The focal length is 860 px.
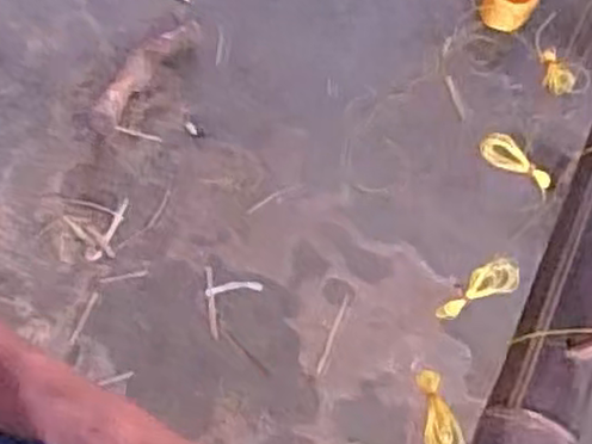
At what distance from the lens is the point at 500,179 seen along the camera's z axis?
5.279ft

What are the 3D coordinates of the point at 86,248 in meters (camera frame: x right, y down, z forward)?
(-0.373, 0.048, 1.513)

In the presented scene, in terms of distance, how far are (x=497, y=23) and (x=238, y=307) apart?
2.544ft

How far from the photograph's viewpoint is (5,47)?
5.614 feet

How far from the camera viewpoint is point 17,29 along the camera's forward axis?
1.74m

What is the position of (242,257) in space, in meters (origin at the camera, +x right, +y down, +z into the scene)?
(-0.096, 0.063, 1.541)

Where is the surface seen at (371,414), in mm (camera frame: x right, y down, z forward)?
(123, 315, 1407)

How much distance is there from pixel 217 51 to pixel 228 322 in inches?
22.42

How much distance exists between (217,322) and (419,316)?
343 millimetres

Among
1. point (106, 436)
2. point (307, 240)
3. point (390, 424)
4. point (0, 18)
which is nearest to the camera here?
point (106, 436)

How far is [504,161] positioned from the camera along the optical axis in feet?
3.35

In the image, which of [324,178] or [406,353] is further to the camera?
[324,178]

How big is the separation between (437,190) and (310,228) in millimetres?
249

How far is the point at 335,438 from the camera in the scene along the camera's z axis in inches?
55.30

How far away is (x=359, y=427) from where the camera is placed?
1404mm

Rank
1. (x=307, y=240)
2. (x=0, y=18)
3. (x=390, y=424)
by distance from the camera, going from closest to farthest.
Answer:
(x=390, y=424), (x=307, y=240), (x=0, y=18)

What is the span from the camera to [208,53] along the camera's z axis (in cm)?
170.5

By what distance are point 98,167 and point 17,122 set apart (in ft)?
0.64

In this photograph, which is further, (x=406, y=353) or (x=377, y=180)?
(x=377, y=180)

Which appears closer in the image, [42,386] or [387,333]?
[42,386]

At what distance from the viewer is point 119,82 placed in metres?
1.65

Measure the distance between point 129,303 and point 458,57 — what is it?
812 millimetres

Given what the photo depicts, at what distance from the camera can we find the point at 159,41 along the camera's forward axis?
167.4 cm
